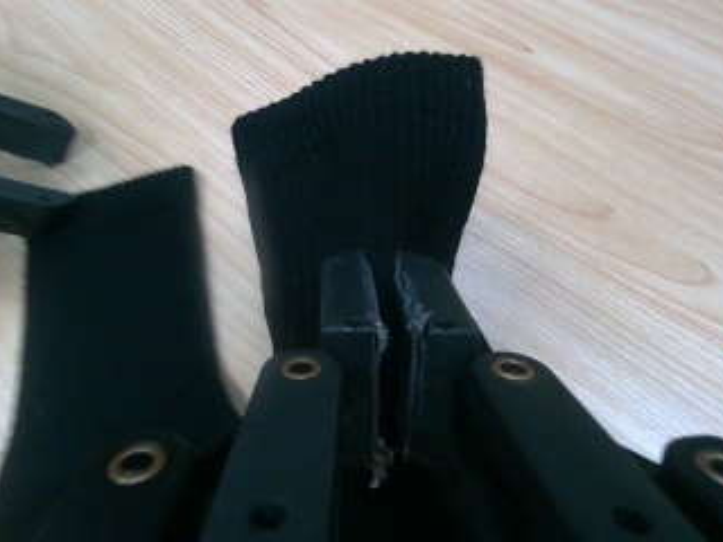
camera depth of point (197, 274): 18.9 centimeters.
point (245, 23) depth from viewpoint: 25.5 centimeters.
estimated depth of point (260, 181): 11.5 centimeters.
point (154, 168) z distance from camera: 21.4 centimeters.
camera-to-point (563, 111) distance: 22.7 centimeters.
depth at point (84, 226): 19.8 centimeters.
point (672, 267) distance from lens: 19.3 centimeters.
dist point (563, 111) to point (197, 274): 17.6 centimeters.
